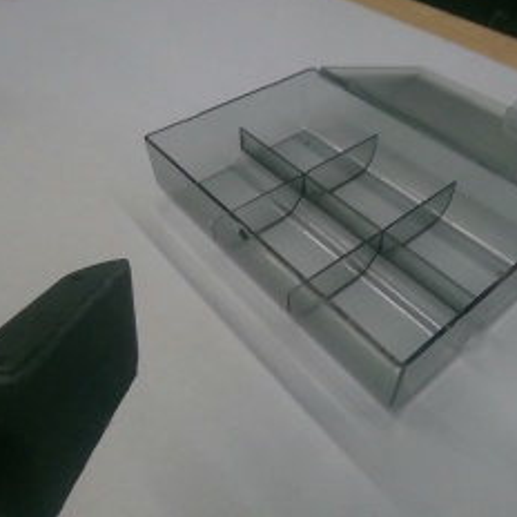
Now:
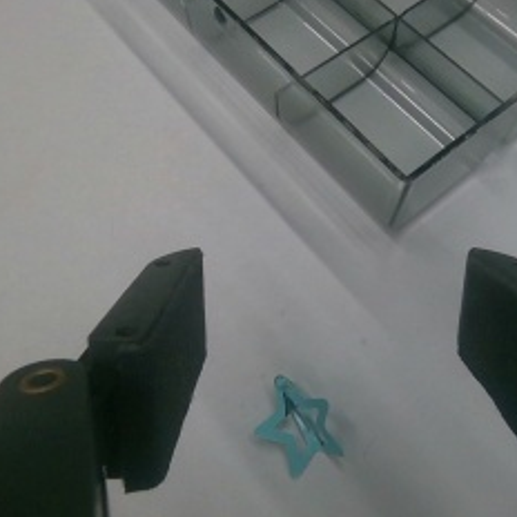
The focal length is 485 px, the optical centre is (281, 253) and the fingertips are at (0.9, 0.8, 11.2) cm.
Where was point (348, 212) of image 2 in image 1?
[353, 393]
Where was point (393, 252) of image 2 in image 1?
[395, 429]
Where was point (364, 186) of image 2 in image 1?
[365, 369]
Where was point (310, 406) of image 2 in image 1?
out of view
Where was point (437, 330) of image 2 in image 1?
[444, 504]
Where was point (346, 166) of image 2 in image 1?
[349, 352]
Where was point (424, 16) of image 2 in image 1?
[403, 228]
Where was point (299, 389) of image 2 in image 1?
out of view
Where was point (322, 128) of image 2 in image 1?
[325, 320]
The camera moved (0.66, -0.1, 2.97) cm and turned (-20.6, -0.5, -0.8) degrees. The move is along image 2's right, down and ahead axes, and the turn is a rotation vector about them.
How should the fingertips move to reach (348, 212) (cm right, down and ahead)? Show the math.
Same point in image 1: (353, 393)
Lens distortion: small
Without the rotation = (353, 393) rotated by (20.6, 0.5, 0.8) degrees = (354, 216)
Shift in x = 354 - 348 = 6 px, too small to triangulate
Depth by eye ≈ 18.2 cm
Right of the camera = (x - centre x) × depth / focal length = (348 - 281) × 18.2 / 485 = 2.5 cm
Down from the camera = (y - centre y) × depth / focal length = (212 - 253) × 18.2 / 485 = -1.5 cm
From the fingertips = (right, down, depth) - fingertips = (2.5, -1.5, 18.2) - (0.9, 0.8, 11.2) = (1.6, -2.3, 7.0) cm
Between the fingers? no
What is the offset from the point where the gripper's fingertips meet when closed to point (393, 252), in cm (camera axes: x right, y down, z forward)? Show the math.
Same point in image 1: (395, 429)
Lens distortion: small
Without the rotation = (395, 429) rotated by (20.6, 0.5, 0.8) degrees = (391, 249)
Shift in y = 249 - 252 = -3 px, too small to triangulate
Depth by eye ≈ 17.6 cm
Right of the camera = (x - centre x) × depth / focal length = (393 - 281) × 17.6 / 485 = 4.1 cm
Down from the camera = (y - centre y) × depth / focal length = (252 - 253) × 17.6 / 485 = 0.0 cm
From the fingertips = (right, down, depth) - fingertips = (4.1, 0.0, 17.6) - (0.9, 0.8, 11.2) = (3.2, -0.8, 6.4) cm
Between the fingers? no
